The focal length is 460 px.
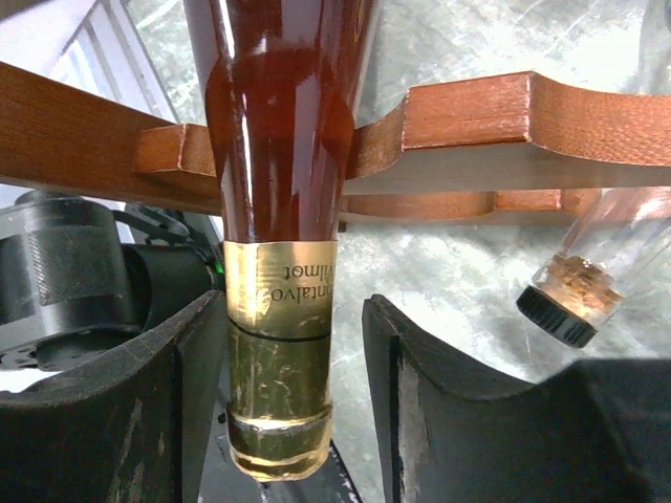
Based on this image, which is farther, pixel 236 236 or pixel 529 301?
pixel 529 301

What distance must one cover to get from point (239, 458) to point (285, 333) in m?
0.038

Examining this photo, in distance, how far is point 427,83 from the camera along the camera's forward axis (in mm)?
256

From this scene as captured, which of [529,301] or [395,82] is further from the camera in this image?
[395,82]

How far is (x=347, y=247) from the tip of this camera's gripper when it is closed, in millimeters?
131

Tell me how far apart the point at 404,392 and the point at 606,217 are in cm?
12.8

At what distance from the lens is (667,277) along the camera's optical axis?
202 millimetres

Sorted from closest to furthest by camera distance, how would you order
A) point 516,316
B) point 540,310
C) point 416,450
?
point 416,450 → point 540,310 → point 516,316

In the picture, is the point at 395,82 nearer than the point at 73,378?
No

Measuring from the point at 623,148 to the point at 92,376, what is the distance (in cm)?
11.1

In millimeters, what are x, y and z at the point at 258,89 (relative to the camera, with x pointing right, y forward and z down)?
(-18, 103, -37)

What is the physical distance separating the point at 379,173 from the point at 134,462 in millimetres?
85

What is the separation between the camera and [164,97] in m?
0.363

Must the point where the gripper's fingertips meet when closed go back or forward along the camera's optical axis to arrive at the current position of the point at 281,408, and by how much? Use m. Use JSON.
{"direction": "back", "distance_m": 0.034}

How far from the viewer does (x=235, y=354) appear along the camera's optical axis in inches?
4.68

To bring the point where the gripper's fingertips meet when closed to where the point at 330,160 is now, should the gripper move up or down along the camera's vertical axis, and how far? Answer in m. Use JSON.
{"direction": "up", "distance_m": 0.040}

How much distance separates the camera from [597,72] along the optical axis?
21.7 centimetres

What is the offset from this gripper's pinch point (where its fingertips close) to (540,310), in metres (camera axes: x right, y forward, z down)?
(0.090, 0.025, 0.004)

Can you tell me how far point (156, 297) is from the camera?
258mm

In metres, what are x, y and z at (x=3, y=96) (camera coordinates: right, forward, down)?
(-0.084, 0.110, -0.039)

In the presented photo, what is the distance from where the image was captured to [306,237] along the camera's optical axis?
11.1 centimetres

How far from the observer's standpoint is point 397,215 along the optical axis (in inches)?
9.29

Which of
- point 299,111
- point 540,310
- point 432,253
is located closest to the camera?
point 299,111

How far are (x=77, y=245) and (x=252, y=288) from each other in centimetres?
13.9

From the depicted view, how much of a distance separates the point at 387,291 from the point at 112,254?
14.9 centimetres

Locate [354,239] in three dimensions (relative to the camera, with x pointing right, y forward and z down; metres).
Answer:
(0.011, 0.274, -0.007)

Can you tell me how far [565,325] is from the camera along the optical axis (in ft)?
0.549
